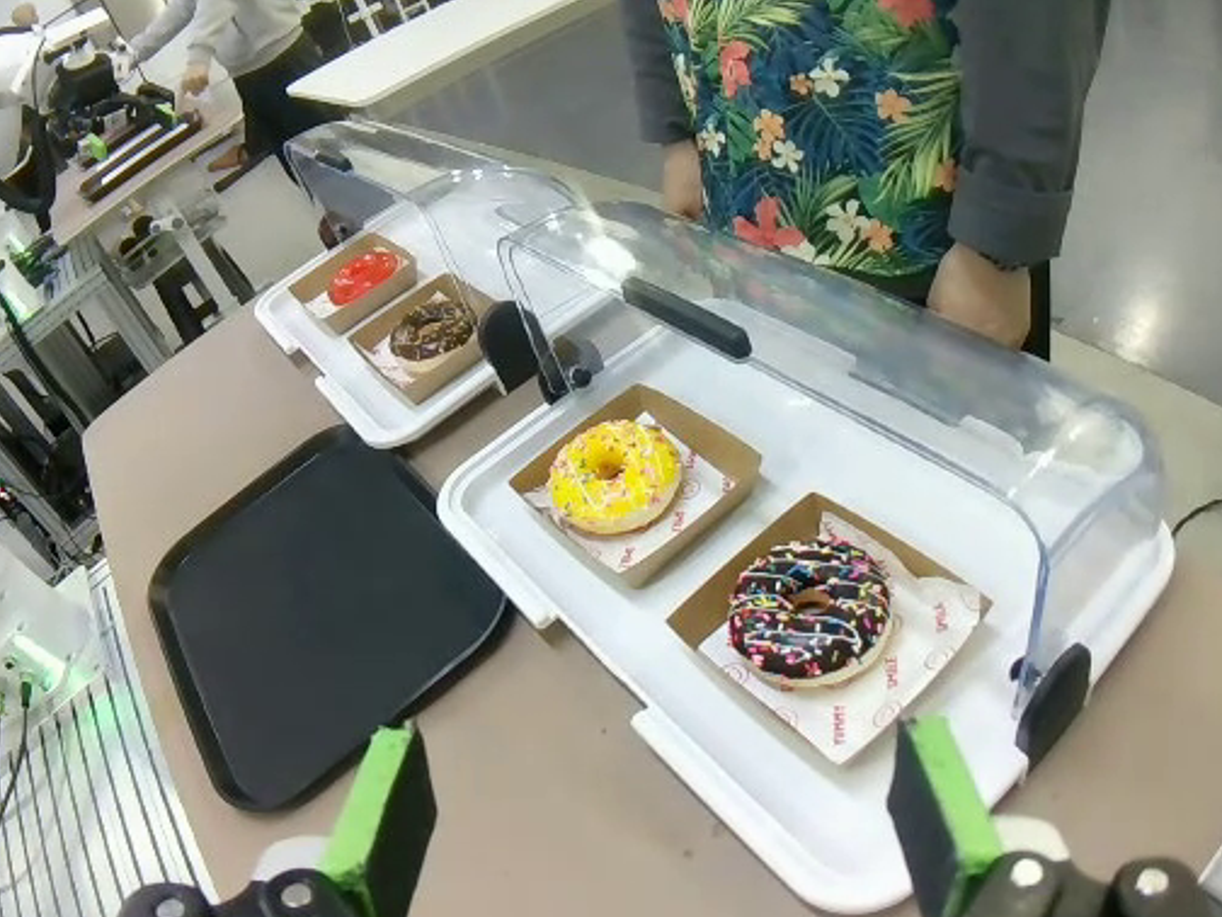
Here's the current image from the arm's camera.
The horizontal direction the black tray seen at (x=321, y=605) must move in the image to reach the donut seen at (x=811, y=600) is right.
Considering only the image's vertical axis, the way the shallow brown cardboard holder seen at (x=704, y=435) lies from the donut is up.
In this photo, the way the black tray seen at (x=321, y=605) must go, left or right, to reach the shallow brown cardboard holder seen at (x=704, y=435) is right.
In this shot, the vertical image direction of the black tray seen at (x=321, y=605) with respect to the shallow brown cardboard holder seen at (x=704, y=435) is down.
